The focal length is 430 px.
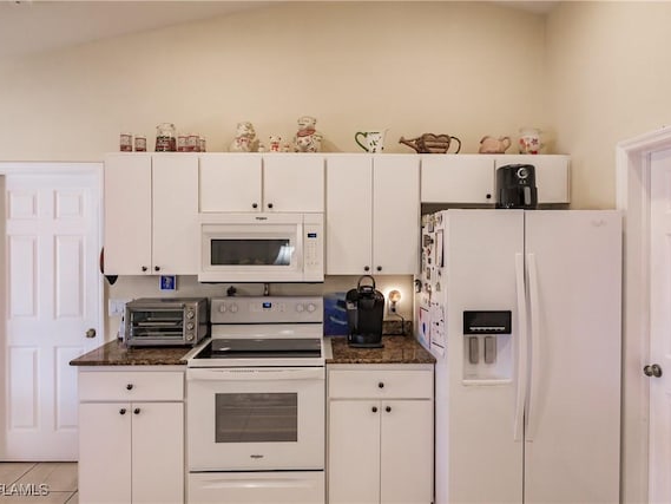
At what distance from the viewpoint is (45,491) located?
2.74 meters

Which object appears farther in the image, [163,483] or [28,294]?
[28,294]

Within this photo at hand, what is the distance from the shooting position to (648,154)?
2101 millimetres

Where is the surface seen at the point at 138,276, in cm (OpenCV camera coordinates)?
(-139, 18, 305)

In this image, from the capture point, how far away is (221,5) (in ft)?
9.44

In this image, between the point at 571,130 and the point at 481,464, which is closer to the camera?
the point at 481,464

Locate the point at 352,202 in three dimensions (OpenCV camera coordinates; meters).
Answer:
(0.10, -0.31, 2.67)

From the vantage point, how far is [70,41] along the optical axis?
2957 mm

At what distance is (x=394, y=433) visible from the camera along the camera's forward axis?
237 centimetres

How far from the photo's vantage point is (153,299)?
2824 mm

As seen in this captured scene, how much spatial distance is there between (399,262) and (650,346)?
137 centimetres

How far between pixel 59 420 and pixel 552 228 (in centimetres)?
348

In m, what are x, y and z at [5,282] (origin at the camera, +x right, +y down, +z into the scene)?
(-2.36, 0.22, 3.11)

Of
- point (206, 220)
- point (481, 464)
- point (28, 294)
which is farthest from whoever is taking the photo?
point (28, 294)

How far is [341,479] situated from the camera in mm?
2361

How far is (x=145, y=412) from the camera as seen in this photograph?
2358 millimetres

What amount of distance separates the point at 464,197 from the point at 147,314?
6.85ft

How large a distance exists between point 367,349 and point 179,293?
1.38m

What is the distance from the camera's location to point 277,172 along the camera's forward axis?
105 inches

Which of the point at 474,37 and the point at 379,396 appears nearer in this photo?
the point at 379,396

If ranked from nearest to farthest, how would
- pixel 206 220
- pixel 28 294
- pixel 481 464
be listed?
1. pixel 481 464
2. pixel 206 220
3. pixel 28 294

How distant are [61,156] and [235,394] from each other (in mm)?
2067

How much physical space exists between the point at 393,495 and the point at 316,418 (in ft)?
1.99
